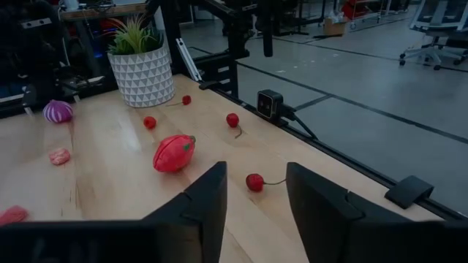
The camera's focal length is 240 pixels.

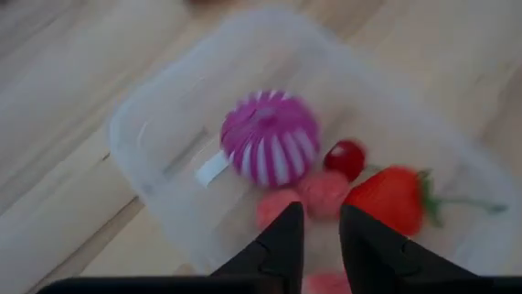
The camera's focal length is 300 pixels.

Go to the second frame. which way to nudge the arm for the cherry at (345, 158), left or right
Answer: right
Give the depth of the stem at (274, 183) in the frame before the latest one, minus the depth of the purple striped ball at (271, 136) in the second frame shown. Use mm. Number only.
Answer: 177
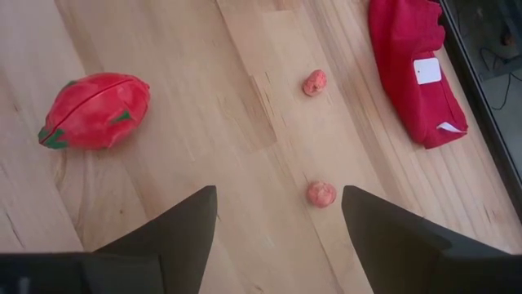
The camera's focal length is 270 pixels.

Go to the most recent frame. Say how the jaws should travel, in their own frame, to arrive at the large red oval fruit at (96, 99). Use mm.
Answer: left: 113, up: 27, forward: 71
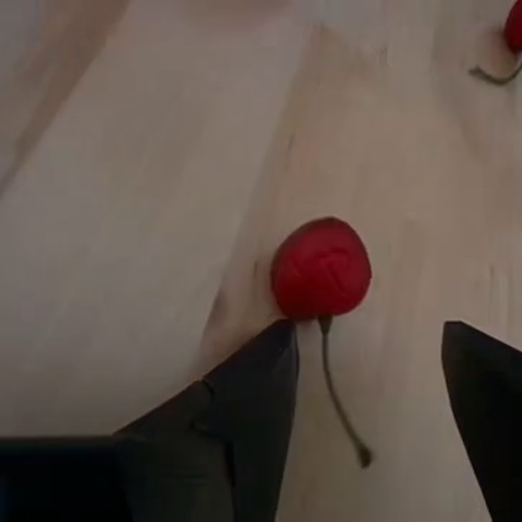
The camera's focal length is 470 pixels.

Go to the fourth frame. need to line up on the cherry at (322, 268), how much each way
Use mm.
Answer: left: 11, up: 18
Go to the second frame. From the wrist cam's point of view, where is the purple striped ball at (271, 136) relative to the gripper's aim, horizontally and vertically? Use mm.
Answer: left: 22, up: 19
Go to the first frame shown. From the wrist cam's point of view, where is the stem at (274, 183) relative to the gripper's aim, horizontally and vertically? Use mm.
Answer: right: 43, down: 120
